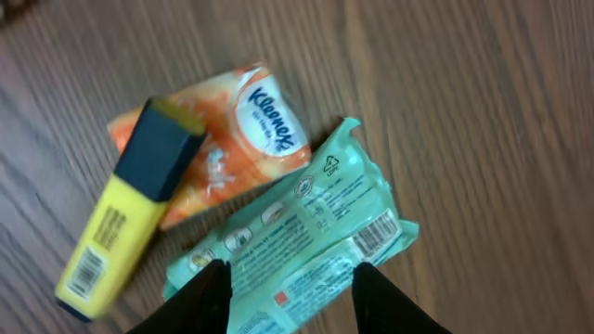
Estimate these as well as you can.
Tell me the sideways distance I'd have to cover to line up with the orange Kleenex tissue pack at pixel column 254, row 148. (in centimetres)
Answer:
1.8 left
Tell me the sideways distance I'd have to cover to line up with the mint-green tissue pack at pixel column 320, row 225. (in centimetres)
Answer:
1.3 right
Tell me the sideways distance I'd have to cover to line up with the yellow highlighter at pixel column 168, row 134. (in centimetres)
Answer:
4.5 left
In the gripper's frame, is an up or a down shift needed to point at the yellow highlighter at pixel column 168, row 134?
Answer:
up
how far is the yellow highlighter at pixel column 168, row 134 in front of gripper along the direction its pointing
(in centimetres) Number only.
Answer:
3.0
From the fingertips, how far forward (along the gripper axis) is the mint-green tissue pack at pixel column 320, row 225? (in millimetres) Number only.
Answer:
51
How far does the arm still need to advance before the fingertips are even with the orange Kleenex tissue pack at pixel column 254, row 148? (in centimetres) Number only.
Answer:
5.2
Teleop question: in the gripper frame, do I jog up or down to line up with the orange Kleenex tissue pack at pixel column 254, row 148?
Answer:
up
